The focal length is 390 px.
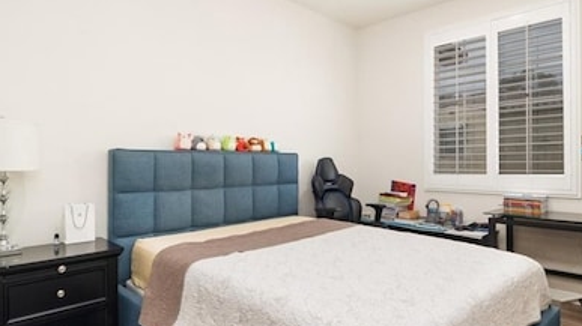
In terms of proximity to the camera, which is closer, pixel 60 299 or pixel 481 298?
pixel 481 298

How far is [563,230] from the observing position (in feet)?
9.99

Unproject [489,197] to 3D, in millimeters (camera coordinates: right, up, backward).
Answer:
(1964, -339, -3719)

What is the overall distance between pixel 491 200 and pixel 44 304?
3.66m

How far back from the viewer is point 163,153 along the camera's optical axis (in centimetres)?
297

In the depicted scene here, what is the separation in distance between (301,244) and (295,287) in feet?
2.73

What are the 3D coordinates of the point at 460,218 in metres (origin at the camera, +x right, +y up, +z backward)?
(1.68, -0.55, -3.74)

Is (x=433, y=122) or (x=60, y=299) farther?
(x=433, y=122)

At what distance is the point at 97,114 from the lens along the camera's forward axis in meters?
2.77

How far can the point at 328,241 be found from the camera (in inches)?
102

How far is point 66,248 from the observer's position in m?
2.40

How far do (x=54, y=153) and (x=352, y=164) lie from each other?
3.26 m

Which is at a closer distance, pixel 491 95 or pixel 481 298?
pixel 481 298

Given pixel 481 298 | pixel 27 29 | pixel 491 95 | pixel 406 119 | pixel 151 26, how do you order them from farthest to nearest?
1. pixel 406 119
2. pixel 491 95
3. pixel 151 26
4. pixel 27 29
5. pixel 481 298

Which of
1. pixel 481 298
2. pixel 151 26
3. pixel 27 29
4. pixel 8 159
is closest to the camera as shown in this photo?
pixel 481 298

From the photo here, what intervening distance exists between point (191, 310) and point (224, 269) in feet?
0.81

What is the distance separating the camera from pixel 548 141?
3347mm

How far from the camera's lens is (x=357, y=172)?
491 centimetres

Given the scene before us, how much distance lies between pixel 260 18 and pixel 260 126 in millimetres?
1063

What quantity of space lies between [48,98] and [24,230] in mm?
840

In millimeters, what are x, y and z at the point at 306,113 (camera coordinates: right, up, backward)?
(179, 553, -4285)

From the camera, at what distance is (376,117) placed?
15.4 ft

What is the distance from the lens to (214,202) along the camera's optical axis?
10.7ft
